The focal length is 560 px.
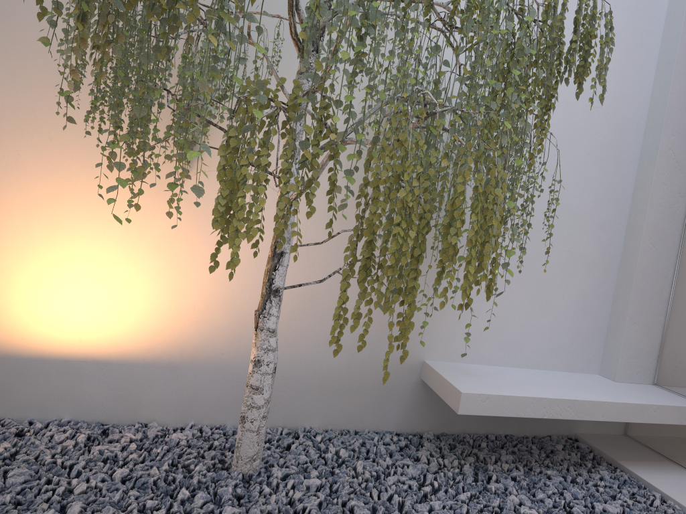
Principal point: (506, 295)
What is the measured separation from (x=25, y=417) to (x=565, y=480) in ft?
8.17

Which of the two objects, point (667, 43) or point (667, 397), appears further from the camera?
point (667, 43)

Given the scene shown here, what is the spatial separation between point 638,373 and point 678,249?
807 mm

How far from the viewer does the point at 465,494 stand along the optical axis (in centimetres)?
241

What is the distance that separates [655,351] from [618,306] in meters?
0.37

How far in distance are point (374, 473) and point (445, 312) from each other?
100 cm

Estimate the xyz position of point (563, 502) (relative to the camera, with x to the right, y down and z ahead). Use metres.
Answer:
(0.29, 0.92, 2.50)

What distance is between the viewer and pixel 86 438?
2428mm

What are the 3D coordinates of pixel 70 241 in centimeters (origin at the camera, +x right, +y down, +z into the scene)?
(-191, -24, 249)

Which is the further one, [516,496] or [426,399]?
[426,399]

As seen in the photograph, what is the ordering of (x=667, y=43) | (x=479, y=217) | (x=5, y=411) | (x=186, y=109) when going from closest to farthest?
(x=479, y=217) < (x=186, y=109) < (x=5, y=411) < (x=667, y=43)

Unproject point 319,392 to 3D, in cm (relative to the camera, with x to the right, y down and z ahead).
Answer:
(-95, 51, 296)

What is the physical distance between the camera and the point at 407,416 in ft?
10.4

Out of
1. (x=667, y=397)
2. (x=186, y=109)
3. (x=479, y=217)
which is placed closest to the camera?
(x=479, y=217)

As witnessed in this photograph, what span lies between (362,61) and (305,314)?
1.62m

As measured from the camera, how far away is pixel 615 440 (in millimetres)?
3580

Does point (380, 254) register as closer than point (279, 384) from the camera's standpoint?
Yes

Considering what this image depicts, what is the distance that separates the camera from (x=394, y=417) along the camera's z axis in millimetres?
3135

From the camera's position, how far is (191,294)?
106 inches

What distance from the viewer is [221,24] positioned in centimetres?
157

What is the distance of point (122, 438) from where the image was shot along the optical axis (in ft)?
7.99

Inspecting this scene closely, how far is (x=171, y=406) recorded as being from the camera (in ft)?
8.88

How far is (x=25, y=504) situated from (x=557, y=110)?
9.64 feet
